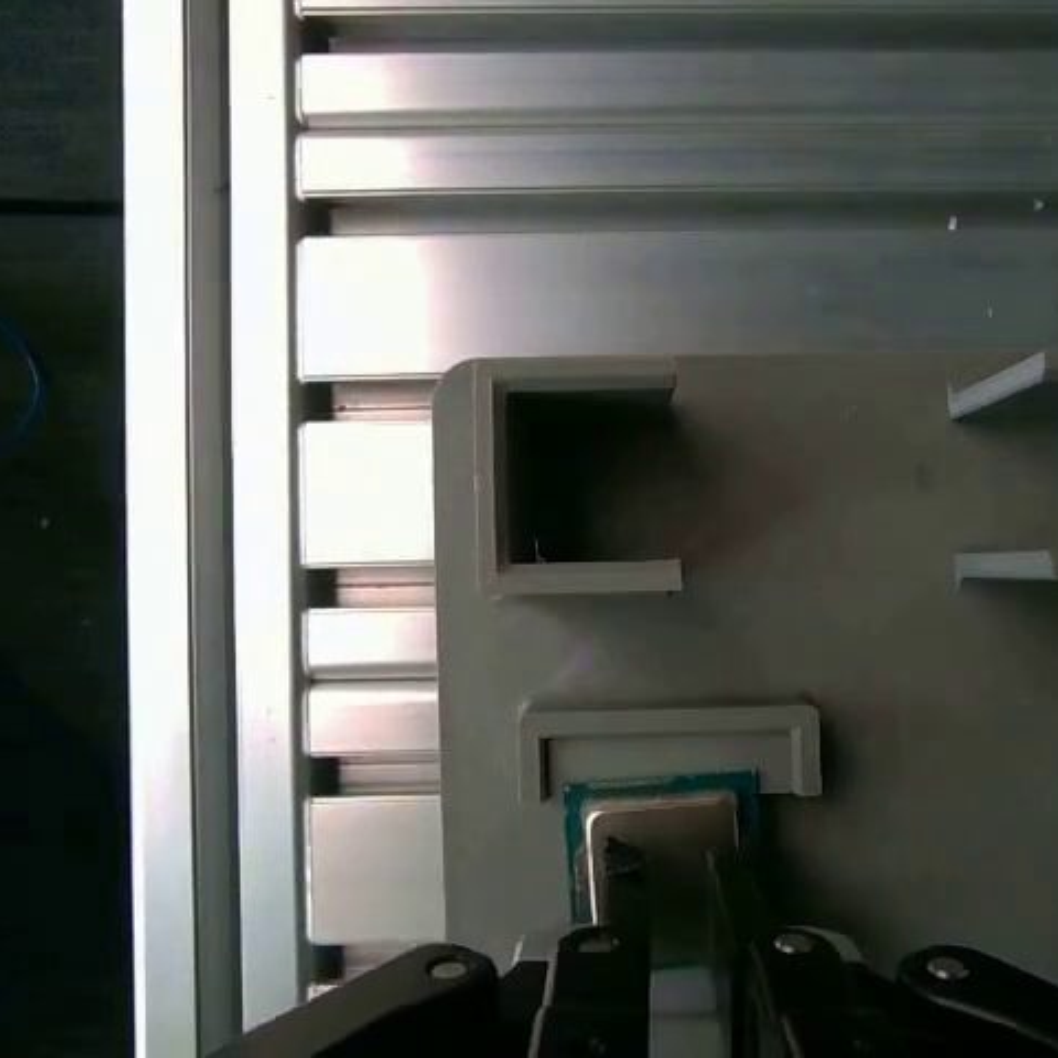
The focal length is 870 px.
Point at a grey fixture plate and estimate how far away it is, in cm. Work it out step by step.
Location: (821, 490)
Endpoints: (883, 355), (883, 962)
Size in pixels = 962 − 355 = 607 px
Actual size ≈ 12.6 cm
Distance from the camera = focal length × actual size ÷ size in pixels = 870 × 12.6 ÷ 607 = 18.1 cm
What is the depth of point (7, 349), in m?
1.038
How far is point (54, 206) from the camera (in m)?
1.009
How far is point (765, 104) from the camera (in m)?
0.189
